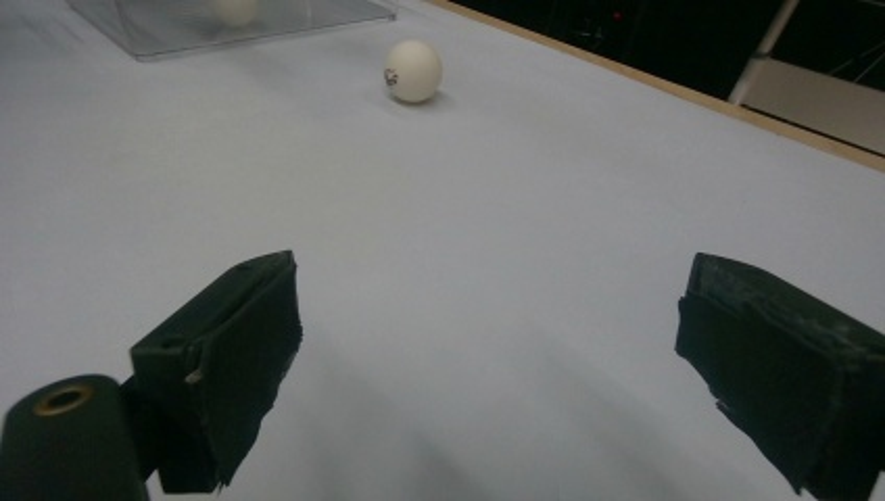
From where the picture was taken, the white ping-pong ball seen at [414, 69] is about 29.6 cm away.
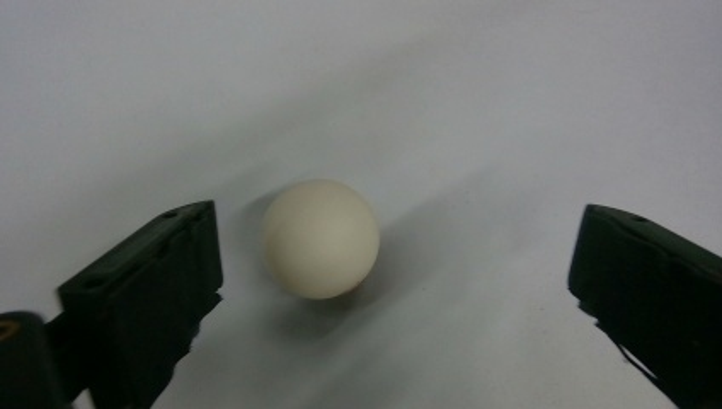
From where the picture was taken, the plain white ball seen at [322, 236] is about 11.0 cm away.
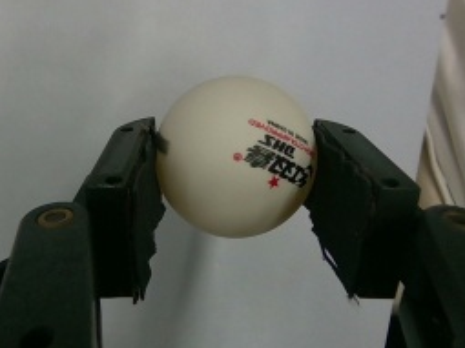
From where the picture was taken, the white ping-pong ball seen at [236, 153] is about 8.2 cm away.
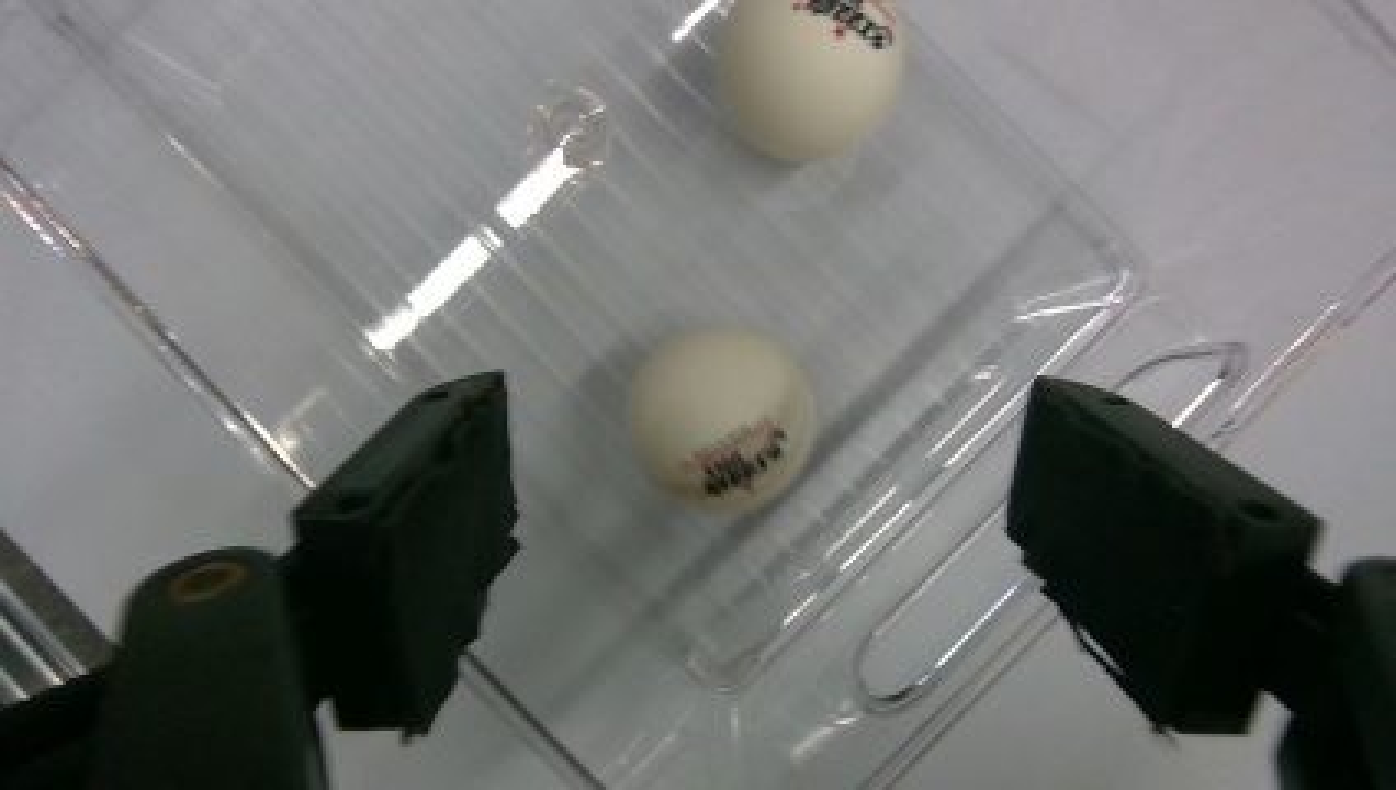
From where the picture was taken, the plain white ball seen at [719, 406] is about 15.1 cm away.
